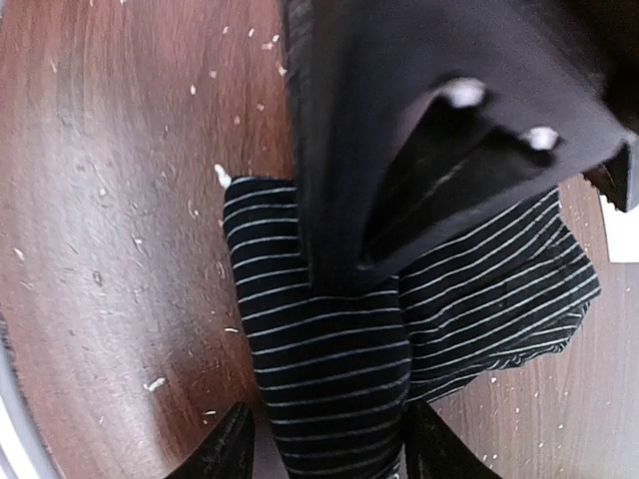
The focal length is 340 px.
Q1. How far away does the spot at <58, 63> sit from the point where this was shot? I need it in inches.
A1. 3.5 in

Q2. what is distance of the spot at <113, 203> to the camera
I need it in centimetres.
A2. 9.7 cm

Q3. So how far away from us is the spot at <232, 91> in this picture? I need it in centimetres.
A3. 11.3 cm

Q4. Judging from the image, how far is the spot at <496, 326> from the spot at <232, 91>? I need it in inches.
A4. 5.0 in

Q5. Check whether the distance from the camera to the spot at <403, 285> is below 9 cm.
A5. no

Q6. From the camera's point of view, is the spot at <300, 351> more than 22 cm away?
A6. no

